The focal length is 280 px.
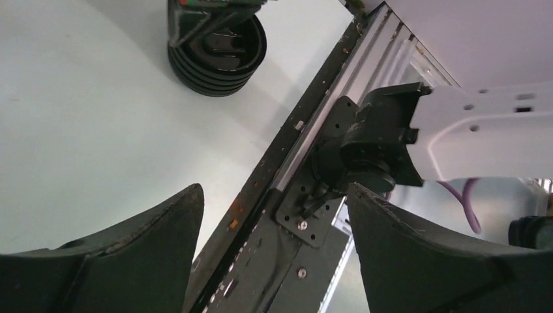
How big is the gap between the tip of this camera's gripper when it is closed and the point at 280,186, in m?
0.18

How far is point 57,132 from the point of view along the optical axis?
0.806 ft

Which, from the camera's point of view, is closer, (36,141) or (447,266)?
(447,266)

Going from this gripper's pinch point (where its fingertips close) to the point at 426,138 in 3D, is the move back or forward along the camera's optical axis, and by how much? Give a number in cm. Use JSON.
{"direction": "forward", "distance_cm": 5.0}

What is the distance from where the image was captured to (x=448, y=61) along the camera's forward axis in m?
0.50

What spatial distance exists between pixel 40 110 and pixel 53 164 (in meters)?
0.05

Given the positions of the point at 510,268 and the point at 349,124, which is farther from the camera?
the point at 349,124

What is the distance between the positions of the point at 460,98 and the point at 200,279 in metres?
0.28

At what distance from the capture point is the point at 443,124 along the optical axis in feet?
0.64

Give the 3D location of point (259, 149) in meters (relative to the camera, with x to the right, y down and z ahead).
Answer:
(-0.022, -0.009, 0.328)

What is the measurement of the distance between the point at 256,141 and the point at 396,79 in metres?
0.27

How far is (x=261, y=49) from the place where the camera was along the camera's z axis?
284 mm

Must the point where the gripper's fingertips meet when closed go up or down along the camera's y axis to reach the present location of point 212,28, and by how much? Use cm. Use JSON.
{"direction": "up", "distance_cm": 11.7}

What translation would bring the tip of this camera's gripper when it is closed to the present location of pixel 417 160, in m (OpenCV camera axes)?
(0.107, -0.015, 0.062)

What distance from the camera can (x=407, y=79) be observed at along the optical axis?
1.514ft

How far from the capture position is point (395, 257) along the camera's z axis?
87mm

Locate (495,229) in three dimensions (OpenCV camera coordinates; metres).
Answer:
(0.391, 0.128, 0.497)

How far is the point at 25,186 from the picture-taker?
23.0 centimetres

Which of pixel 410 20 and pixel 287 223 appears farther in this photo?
pixel 410 20

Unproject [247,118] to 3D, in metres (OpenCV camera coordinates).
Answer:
(-0.036, -0.046, 0.329)

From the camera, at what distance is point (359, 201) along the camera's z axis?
0.13 m

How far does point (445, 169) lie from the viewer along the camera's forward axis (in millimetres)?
206

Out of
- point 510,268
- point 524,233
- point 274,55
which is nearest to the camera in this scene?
point 510,268

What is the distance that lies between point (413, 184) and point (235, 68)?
19.3 centimetres

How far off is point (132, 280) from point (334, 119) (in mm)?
329

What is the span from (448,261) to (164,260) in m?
0.09

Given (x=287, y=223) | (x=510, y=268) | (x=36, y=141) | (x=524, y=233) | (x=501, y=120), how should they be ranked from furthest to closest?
1. (x=524, y=233)
2. (x=287, y=223)
3. (x=36, y=141)
4. (x=501, y=120)
5. (x=510, y=268)
